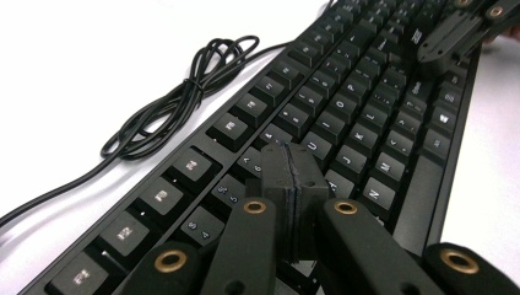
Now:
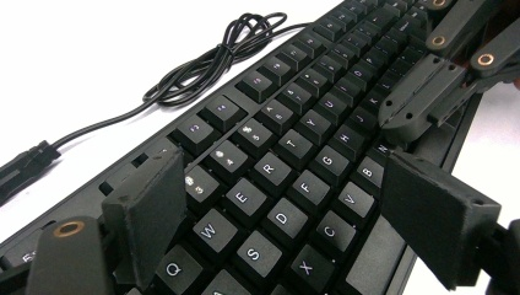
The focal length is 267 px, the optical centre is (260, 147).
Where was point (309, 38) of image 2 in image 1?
[285, 67]
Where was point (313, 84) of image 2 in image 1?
[293, 123]
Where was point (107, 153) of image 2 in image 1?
[60, 226]
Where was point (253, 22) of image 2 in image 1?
[223, 48]
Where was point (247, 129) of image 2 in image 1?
[222, 189]
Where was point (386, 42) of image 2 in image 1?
[366, 64]
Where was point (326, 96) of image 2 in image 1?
[308, 136]
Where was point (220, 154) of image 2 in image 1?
[192, 226]
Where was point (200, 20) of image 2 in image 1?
[164, 47]
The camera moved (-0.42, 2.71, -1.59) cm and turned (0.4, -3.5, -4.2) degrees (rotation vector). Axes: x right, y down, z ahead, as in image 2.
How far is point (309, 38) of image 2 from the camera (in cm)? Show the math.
Match in image 1: (285, 67)
Lens distortion: small
Corrected for the turn = (285, 67) rotated by (-0.4, 3.5, 4.2) degrees = (307, 71)
Shift in y = 71 - 38 = 33 px
Pixels from centre = 71 - 147 = -76 px
Depth = (focal length · move down - pixels from centre · move ahead) / shift = (267 · 2.71 - (-76) · (-1.59)) / 33 = (723.57 - 120.84) / 33 = 602.73 / 33 = 18.3 cm
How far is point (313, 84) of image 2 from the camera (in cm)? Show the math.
Match in image 1: (293, 123)
Lens distortion: small
Corrected for the turn = (293, 123) rotated by (-0.4, 3.5, 4.2) degrees = (311, 128)
Shift in y = 128 - 84 = 44 px
Pixels from centre = 128 - 147 = -19 px
Depth = (focal length · move down - pixels from centre · move ahead) / shift = (267 · 2.71 - (-19) · (-1.59)) / 44 = (723.57 - 30.21) / 44 = 693.36 / 44 = 15.8 cm
